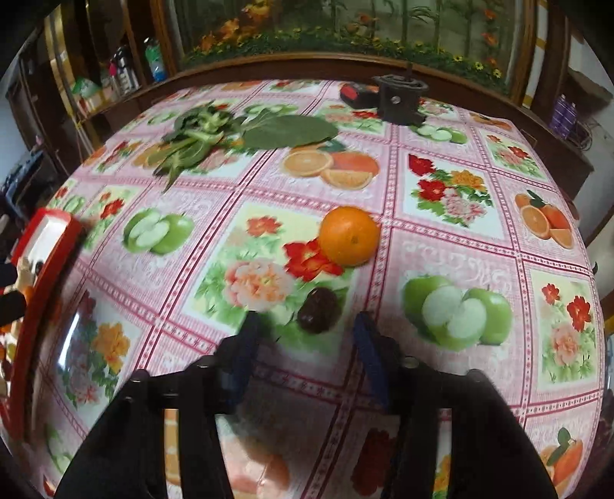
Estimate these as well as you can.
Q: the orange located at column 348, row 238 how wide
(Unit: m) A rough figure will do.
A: 0.03 meters
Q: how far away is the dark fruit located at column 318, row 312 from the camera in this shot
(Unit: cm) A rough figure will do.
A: 11 centimeters
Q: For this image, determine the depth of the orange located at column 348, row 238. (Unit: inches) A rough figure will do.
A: 5 inches
